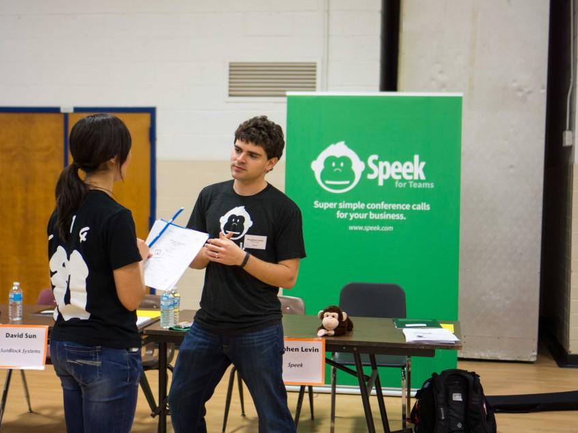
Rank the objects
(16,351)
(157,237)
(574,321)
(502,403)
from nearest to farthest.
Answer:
(157,237)
(16,351)
(502,403)
(574,321)

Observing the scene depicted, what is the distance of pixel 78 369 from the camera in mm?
1723

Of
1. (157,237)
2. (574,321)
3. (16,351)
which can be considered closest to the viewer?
(157,237)

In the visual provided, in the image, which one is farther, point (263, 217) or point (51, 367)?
point (51, 367)

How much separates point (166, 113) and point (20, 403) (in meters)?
2.75

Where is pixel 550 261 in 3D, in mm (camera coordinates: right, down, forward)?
(2695, 465, 6924)

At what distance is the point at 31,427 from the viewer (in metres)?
3.79

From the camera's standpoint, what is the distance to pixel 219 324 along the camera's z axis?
2.34 m

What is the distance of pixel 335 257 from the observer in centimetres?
458

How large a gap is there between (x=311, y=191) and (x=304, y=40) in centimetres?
177

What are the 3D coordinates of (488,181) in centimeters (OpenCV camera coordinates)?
(168, -29, 566)

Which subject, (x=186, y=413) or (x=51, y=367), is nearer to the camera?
(x=186, y=413)

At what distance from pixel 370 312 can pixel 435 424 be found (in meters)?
0.84

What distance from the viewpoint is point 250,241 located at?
2.36m

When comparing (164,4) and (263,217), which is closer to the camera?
(263,217)

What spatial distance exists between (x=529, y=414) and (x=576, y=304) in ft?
5.29

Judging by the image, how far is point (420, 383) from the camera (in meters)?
4.44

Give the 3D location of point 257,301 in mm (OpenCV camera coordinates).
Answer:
(-112, 299, 2346)

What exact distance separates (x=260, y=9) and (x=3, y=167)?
274 cm

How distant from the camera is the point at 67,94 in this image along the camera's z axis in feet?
19.6

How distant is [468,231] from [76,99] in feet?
11.9

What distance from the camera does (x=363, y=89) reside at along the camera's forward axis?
18.7ft

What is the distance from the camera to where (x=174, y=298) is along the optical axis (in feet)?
11.2
